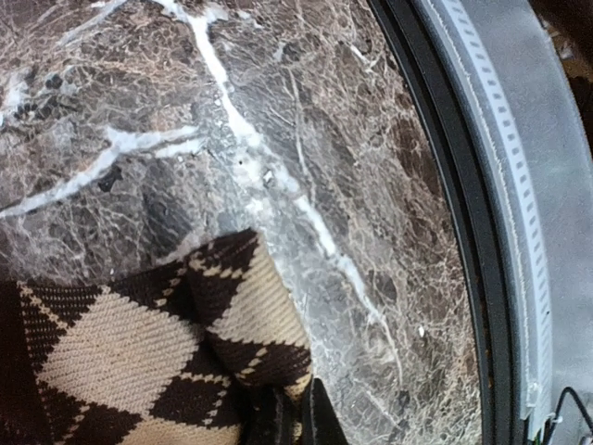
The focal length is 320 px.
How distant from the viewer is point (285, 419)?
0.232 ft

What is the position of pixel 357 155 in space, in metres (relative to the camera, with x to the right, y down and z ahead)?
(0.027, -0.028, 0.124)

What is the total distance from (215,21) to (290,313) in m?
0.11

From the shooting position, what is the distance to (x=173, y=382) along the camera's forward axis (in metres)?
0.08

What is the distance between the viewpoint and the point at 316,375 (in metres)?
0.11

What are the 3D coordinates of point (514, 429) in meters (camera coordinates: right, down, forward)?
(0.188, 0.171, 0.179)

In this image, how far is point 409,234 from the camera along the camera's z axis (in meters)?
0.13

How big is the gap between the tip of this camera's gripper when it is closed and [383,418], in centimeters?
5.6

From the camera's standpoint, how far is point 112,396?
69mm

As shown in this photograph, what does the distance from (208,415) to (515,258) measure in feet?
0.66

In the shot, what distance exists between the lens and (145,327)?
77 mm

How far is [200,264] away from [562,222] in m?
0.34

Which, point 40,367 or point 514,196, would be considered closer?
point 40,367

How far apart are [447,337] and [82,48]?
19.9 cm

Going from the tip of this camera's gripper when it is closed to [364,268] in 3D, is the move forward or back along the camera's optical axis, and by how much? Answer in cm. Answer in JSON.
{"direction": "forward", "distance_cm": 2.8}

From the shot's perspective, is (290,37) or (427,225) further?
(427,225)

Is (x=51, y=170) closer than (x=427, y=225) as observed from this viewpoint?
Yes

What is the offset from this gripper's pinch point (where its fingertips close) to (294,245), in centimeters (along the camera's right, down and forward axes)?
(-0.1, -4.7, 1.5)

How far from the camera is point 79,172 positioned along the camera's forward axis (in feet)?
0.26

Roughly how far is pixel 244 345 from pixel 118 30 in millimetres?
110

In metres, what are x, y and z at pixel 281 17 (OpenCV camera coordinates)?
(-0.003, -0.088, 0.116)

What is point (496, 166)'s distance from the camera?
6.80 inches

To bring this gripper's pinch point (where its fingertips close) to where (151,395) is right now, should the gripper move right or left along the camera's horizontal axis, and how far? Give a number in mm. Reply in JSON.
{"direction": "left", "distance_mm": 40}

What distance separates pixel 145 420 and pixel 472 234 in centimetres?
17.3

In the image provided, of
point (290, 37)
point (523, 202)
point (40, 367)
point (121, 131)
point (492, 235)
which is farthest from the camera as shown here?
point (523, 202)

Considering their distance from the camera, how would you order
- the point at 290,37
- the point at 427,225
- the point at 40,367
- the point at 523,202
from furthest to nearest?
the point at 523,202 → the point at 427,225 → the point at 290,37 → the point at 40,367

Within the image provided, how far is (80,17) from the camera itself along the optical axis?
0.08m
